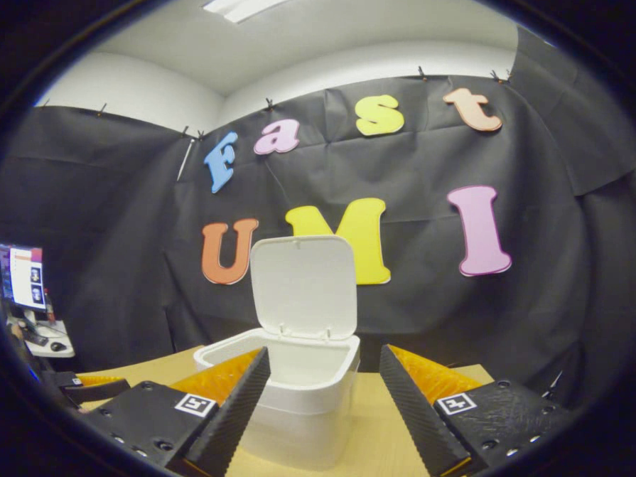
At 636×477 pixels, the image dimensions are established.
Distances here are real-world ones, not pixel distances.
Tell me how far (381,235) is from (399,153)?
0.35 m

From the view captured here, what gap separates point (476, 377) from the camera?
0.44 m

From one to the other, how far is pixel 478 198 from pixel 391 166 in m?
0.32

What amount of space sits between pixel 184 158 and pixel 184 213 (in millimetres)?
494

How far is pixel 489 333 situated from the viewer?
48.8 centimetres

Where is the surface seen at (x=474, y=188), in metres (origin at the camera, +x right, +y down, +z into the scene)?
(0.486, -0.189, 0.570)

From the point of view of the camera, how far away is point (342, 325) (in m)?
0.35

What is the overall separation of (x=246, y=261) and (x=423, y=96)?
3.587 ft

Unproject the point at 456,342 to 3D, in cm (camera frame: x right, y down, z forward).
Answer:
(42.9, 35.9, 53.4)

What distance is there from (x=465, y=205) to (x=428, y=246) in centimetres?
19.2

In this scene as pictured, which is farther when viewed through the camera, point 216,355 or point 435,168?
point 435,168

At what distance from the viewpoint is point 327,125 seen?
0.87 meters

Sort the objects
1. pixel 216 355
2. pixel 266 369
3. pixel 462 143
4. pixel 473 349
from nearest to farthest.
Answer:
pixel 266 369 → pixel 216 355 → pixel 473 349 → pixel 462 143

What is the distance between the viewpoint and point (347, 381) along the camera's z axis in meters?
0.23

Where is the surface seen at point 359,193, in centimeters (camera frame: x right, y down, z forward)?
(13.9, -17.4, 74.9)

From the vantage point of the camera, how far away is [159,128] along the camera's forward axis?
1.06 m

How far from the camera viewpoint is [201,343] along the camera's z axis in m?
0.90

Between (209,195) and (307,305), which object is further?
(209,195)

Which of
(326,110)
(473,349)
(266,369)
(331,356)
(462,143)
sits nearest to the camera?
(266,369)

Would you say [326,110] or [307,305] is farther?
[326,110]

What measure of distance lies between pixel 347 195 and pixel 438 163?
0.35 metres

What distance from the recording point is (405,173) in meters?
0.70

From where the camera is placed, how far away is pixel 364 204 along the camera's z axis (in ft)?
2.40
